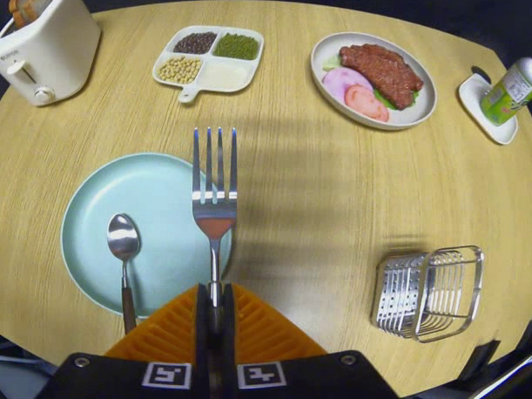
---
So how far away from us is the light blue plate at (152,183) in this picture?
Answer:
About 13.0 inches.
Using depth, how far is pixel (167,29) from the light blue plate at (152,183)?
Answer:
About 15.3 inches.
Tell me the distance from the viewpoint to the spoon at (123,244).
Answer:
About 11.8 inches.
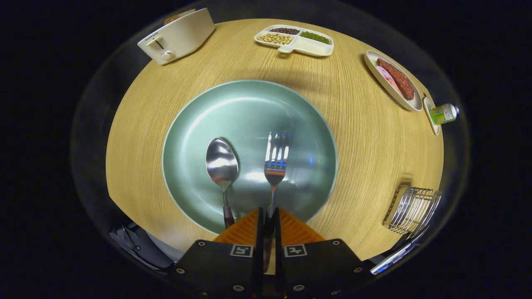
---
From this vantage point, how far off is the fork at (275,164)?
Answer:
About 6.4 inches.
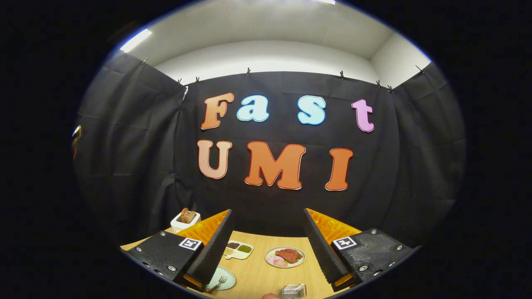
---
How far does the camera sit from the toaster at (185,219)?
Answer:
About 21.4 inches.
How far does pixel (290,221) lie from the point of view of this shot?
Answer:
About 32.0 inches.
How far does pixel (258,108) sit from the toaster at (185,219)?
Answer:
About 35.7 inches.
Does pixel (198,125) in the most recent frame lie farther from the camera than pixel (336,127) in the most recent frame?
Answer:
Yes.
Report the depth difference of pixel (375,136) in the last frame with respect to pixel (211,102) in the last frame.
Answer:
About -9.3 inches.
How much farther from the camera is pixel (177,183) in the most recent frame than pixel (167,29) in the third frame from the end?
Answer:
20.8 inches.
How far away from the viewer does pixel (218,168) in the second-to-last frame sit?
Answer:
About 6.3 inches.
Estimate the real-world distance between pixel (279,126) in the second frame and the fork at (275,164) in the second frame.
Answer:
About 2.1 inches.
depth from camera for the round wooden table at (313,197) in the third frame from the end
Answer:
About 13.5 inches.
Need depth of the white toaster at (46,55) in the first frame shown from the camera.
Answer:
About 10.7 inches.
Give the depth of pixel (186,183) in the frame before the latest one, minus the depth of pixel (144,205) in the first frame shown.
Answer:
-6.5 inches.
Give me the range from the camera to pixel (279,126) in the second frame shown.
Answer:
About 6.5 inches.
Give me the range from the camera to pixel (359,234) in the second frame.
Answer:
About 6.4 inches.
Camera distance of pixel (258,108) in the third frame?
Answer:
About 34.0 inches.
